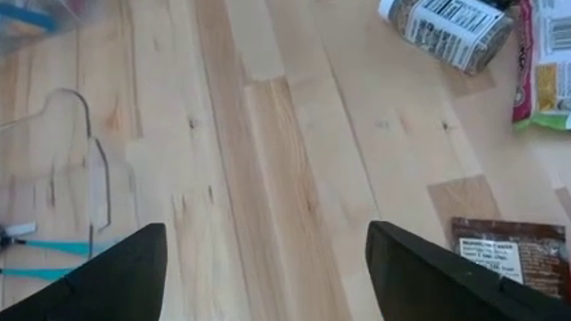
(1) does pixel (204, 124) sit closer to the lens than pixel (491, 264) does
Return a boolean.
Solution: False
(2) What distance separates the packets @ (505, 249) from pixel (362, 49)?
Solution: Approx. 21.9 cm
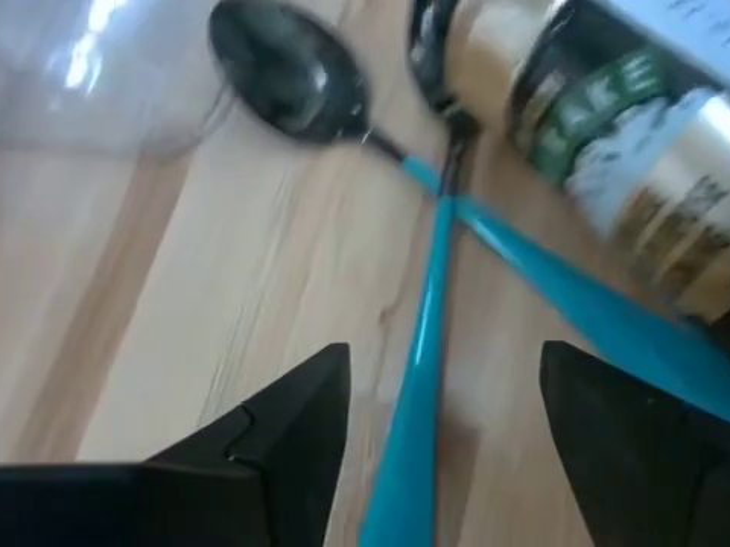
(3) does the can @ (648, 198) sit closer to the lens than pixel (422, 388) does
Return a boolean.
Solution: True
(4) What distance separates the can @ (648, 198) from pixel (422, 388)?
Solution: Approx. 7.7 cm
